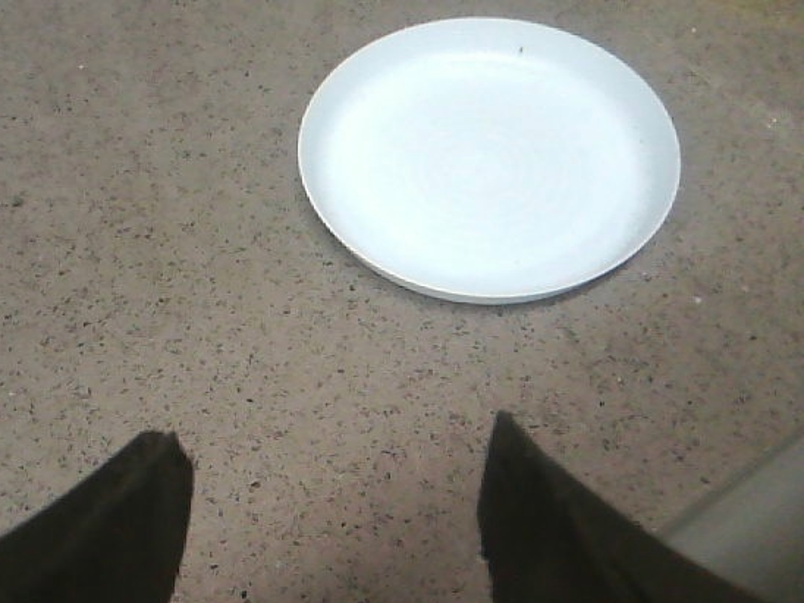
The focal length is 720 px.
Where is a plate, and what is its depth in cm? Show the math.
Position in the image: (489, 154)
Opposite edges: (298, 161), (680, 161)
Apparent size = 680 − 298 = 382 px
Real size ≈ 18.2 cm
Distance = focal length × real size / apparent size = 720 × 18.2 / 382 = 34.3 cm
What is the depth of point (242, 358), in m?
0.321
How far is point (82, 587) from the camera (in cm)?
8.2
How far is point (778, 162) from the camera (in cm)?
36.3
